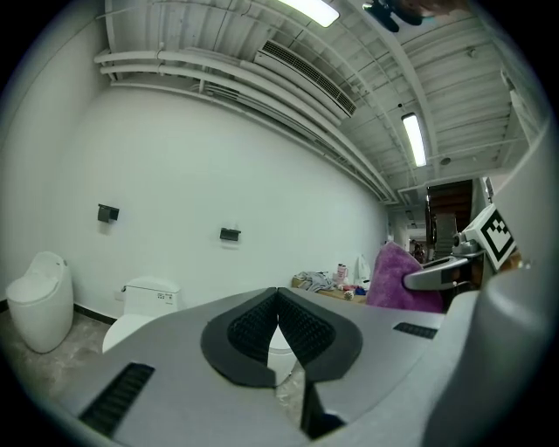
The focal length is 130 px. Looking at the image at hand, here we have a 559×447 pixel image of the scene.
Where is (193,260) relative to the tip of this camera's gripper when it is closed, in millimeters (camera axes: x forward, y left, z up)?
(933, 757, -272)

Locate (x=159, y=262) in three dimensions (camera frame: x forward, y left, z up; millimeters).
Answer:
(890, 1017, -329)

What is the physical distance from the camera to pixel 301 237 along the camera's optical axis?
5.434 feet

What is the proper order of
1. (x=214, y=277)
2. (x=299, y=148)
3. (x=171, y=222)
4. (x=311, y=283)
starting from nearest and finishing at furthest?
(x=171, y=222), (x=214, y=277), (x=311, y=283), (x=299, y=148)

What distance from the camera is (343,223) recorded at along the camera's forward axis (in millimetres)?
2147

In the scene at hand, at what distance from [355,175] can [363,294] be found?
85.08 inches

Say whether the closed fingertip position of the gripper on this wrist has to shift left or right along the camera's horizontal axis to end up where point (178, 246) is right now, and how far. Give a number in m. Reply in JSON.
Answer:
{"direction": "left", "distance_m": 0.870}

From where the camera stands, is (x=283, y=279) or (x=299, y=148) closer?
(x=283, y=279)

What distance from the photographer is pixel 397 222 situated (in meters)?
3.58

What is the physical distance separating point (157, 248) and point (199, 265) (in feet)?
1.33

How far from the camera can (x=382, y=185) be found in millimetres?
2507

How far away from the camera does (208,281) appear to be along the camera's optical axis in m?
1.09

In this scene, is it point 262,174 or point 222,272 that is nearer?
point 222,272

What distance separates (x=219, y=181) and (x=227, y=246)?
25.45 inches

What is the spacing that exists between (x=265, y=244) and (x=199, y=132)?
1.41 meters

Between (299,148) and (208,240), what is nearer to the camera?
(208,240)

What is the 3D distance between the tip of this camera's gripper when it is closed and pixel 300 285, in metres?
1.41

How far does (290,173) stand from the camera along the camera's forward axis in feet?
5.37

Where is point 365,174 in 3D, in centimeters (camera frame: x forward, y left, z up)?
(218.6, -171.1, 97.5)

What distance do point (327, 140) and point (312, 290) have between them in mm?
1924

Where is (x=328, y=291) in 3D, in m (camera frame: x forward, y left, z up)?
(1.148, -0.499, -0.649)

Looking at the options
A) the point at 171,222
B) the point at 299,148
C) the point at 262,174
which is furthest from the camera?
the point at 299,148

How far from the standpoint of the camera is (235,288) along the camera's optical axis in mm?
1206

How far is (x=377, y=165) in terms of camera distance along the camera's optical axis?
7.655 feet

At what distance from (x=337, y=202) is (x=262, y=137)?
1.54m

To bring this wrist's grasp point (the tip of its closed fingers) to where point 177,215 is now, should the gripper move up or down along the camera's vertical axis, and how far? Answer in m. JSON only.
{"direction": "up", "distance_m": 0.134}

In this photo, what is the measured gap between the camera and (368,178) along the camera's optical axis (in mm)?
2433
